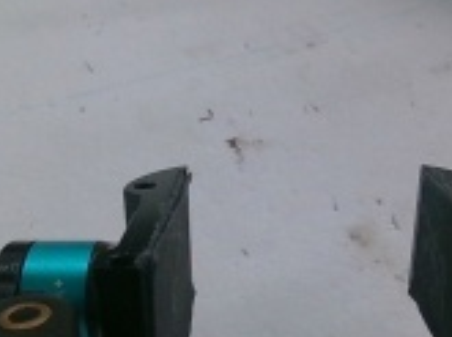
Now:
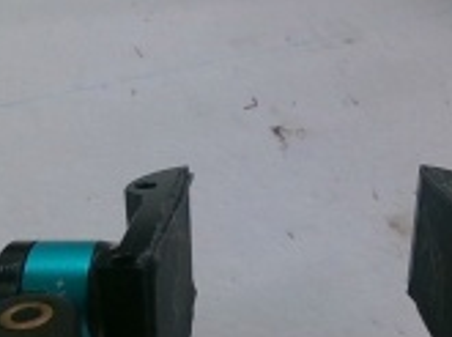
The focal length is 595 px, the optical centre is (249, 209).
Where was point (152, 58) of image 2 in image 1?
[102, 73]
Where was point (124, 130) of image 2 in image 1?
[71, 149]
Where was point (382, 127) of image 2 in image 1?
[344, 133]
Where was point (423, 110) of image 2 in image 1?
[387, 114]
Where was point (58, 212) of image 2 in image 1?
out of view
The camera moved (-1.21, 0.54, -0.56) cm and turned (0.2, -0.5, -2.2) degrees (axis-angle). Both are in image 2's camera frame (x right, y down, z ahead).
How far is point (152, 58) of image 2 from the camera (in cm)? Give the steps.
Match in image 1: (102, 73)
Lens distortion: small
Without the rotation = (102, 73) rotated by (-0.2, 0.5, 2.2) degrees = (113, 70)
Parallax in x = 113 - 152 = -39 px
Pixels from centre = 113 - 249 = -136 px
Depth = (focal length · move right - pixels from centre · move ahead) / parallax = (595 · (-1.21) - (-136) · (-0.56)) / (-39) = (-719.95 - 76.16) / (-39) = -796.11 / (-39) = 20.4 cm
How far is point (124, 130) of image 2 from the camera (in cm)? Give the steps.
Match in image 1: (71, 149)
Lens distortion: small
Without the rotation = (71, 149) rotated by (-0.2, 0.5, 2.2) degrees = (79, 145)
Parallax in x = 79 - 124 = -45 px
Pixels from centre = 79 - 249 = -170 px
Depth = (focal length · move right - pixels from centre · move ahead) / parallax = (595 · (-1.21) - (-170) · (-0.56)) / (-45) = (-719.95 - 95.2) / (-45) = -815.15 / (-45) = 18.1 cm
